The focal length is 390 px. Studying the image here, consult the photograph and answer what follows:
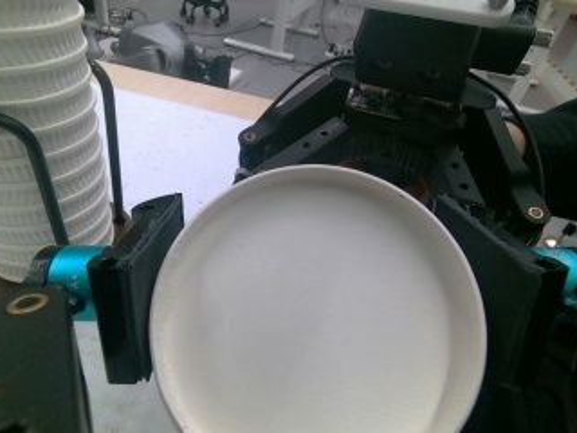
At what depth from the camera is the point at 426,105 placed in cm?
15.9

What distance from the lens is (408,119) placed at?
15.8cm

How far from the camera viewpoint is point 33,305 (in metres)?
0.06

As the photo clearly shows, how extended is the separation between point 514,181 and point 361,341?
0.11 m

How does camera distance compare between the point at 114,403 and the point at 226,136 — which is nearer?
the point at 114,403

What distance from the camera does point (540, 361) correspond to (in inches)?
2.93

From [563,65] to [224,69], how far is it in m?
2.81

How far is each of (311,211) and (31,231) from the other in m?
0.19

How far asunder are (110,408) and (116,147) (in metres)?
0.15

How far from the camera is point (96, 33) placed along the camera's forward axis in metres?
2.25

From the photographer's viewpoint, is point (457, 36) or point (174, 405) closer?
point (174, 405)

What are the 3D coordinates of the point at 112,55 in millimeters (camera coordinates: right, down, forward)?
(-896, -823, 1936)

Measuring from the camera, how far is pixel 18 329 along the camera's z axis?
0.187 feet

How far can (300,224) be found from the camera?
82 mm

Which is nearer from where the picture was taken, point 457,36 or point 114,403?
point 457,36

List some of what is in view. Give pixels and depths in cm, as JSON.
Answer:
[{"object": "cup", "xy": [314, 307], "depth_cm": 7.7}]

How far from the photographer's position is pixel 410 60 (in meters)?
0.14

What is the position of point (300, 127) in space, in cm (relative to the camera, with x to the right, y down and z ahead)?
(0.5, -3.9, 17.3)
